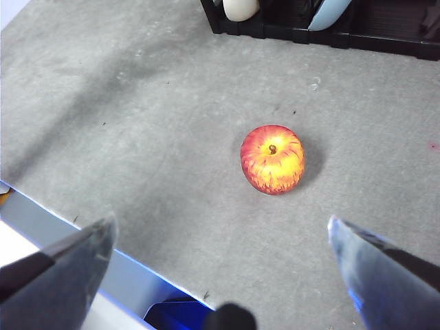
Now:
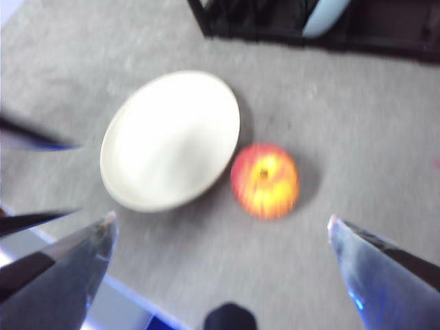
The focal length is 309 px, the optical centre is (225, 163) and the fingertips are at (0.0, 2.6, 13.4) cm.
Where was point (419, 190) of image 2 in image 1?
[415, 169]
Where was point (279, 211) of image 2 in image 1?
[285, 185]
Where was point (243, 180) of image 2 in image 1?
[253, 155]
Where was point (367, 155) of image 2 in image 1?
[367, 138]
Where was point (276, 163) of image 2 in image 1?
[284, 140]
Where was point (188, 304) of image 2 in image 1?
[197, 273]
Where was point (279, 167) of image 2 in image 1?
[287, 144]
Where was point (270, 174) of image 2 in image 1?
[278, 150]
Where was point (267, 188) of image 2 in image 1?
[275, 163]
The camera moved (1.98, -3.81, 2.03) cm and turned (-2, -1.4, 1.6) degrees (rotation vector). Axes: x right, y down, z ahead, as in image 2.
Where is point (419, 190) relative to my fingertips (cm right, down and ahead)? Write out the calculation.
In image 1: (415, 169)
Lens distortion: small
Corrected for the turn = (415, 169) rotated by (2, 1.4, -1.6) degrees = (426, 153)
Shift in y = 153 - 190 = -37 px
Pixels from centre = 153 - 163 = -10 px
Depth = (focal length * move down - pixels from centre * move ahead) / shift = (309 * (-3.81) - (-10) * 2.03) / (-37) = (-1177.29 - (-20.3)) / (-37) = -1156.99 / (-37) = 31.3 cm
Right of the camera ≈ 19.4 cm
Down from the camera ≈ 2.6 cm
From the fingertips = (right, down, depth) - fingertips = (19.4, 2.6, 31.3) - (0.0, 2.6, 13.4) = (19.4, 0.0, 17.9) cm
Between the fingers? no
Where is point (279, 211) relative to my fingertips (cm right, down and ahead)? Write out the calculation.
In image 1: (285, 185)
Lens distortion: small
Corrected for the turn = (285, 185) rotated by (2, 1.4, -1.6) degrees = (293, 172)
Shift in y = 172 - 211 = -39 px
Pixels from centre = 172 - 163 = 9 px
Depth = (focal length * move down - pixels from centre * move ahead) / shift = (309 * (-3.81) - 9 * 2.03) / (-39) = (-1177.29 - 18.27) / (-39) = -1195.56 / (-39) = 30.7 cm
Right of the camera = (x - centre x) * depth / focal length = (279 - 225) * 30.7 / 309 = 5.4 cm
Down from the camera = (y - centre y) * depth / focal length = (211 - 163) * 30.7 / 309 = 4.8 cm
From the fingertips = (right, down, depth) - fingertips = (5.4, 4.8, 30.7) - (0.0, 2.6, 13.4) = (5.4, 2.2, 17.3) cm
Between the fingers? no
